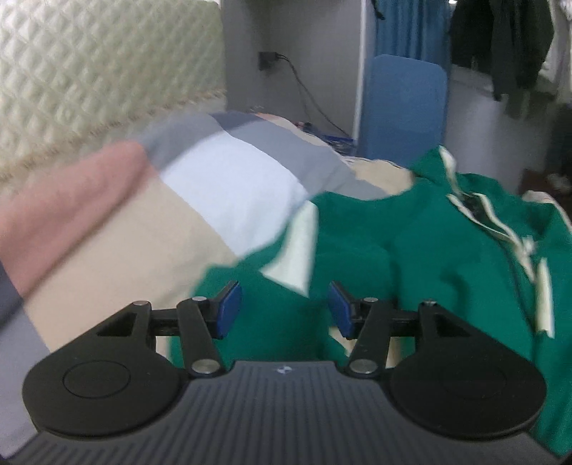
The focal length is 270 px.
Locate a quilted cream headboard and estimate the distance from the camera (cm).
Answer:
(89,79), 39.1 cm

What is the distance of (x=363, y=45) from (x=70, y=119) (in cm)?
128.9

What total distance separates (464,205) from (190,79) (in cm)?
81.1

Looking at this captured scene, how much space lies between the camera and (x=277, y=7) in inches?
43.11

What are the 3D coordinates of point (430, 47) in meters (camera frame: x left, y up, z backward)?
(-1.169, 1.464, -1.594)

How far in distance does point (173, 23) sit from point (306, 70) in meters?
0.878

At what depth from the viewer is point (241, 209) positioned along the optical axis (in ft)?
1.229

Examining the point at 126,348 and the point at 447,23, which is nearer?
the point at 126,348

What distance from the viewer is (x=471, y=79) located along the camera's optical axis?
1.592 m

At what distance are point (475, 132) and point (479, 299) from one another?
2.365m

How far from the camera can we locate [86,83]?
387 mm

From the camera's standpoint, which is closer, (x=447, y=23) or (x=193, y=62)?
(x=193, y=62)

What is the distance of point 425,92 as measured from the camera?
3.647 feet

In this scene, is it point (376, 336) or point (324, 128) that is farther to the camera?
point (324, 128)

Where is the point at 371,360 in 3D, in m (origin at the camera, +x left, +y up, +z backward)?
(-0.022, -0.036, -0.062)

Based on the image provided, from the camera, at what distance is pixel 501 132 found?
1.722m

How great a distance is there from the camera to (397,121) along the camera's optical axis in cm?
123.0

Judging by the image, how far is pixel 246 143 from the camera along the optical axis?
46.6 centimetres

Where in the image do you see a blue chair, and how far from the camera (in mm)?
(404,107), 1186 mm

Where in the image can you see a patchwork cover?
(161, 215)
